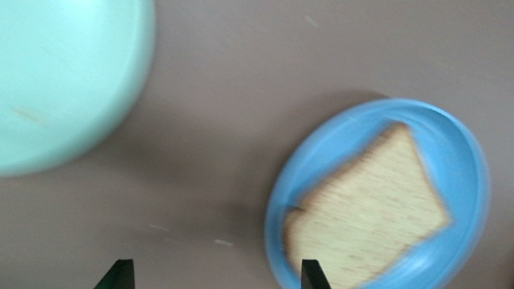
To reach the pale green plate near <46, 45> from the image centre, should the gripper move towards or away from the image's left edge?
towards
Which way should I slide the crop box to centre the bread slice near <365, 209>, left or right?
right
